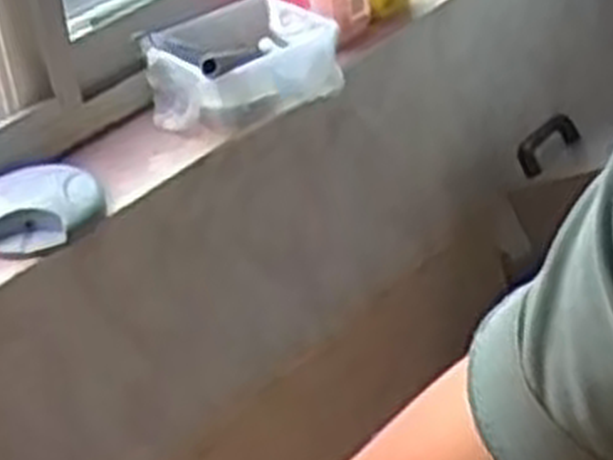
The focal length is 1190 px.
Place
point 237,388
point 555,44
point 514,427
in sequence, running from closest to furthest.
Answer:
point 514,427 → point 237,388 → point 555,44

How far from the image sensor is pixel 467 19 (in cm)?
132.6

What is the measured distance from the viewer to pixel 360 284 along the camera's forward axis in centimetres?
134.3

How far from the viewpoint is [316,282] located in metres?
1.282

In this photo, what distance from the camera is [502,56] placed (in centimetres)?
137.1

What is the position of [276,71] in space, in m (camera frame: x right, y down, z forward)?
(-0.028, -0.147, 1.098)

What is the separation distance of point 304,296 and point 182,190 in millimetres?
265

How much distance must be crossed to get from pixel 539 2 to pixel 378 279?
380 mm

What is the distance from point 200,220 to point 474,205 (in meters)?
0.471

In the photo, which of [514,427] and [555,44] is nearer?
[514,427]

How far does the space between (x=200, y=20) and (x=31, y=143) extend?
0.225 m

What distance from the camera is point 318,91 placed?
1151mm

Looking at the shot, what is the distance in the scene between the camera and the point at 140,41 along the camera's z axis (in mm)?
1120

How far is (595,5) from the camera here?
1.493 metres

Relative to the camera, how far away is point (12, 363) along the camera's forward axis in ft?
3.182

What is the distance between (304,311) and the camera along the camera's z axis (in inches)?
50.53

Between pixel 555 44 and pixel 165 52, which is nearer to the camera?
pixel 165 52

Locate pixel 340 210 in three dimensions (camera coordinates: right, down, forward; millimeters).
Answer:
(35, -21, 1269)

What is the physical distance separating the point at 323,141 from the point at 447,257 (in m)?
0.331

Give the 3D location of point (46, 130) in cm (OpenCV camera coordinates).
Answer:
(-23.4, -9.0, 106.0)

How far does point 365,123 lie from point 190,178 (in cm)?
25.2

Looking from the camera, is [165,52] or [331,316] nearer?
[165,52]

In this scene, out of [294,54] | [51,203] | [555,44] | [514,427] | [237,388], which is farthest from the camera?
[555,44]
